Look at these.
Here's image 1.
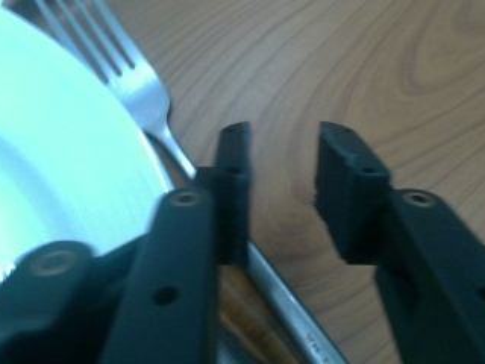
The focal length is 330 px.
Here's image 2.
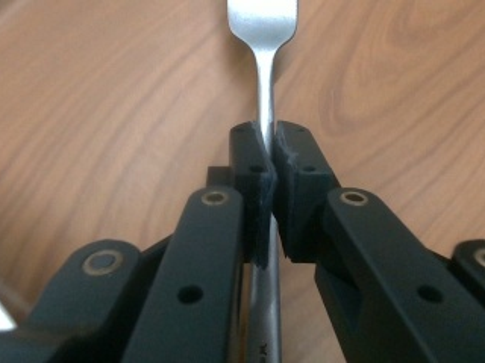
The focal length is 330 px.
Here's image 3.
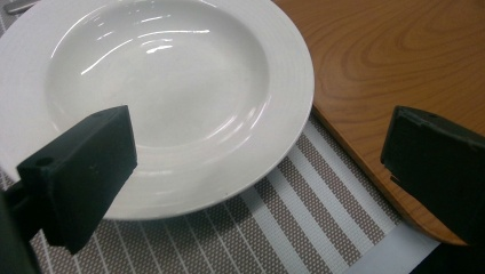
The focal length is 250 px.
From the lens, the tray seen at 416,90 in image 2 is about 133mm away.
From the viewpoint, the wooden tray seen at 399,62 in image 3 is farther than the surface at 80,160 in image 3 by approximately 170mm.
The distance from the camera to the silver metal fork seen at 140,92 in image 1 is 130mm.
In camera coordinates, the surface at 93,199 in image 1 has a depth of 97mm.
